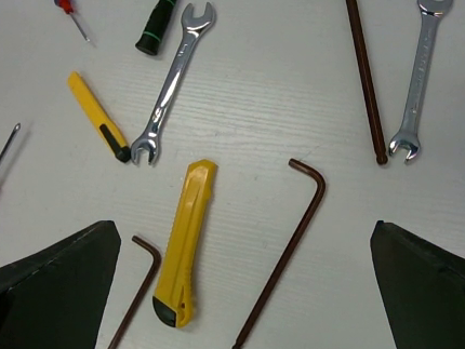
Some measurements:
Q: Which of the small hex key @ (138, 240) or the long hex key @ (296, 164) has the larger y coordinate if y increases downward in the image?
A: the small hex key
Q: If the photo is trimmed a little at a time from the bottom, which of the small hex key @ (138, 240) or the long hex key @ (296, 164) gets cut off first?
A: the small hex key
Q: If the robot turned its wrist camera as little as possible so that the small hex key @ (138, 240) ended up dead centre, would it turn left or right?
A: left
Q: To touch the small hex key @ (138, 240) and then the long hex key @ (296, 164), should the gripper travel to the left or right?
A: right
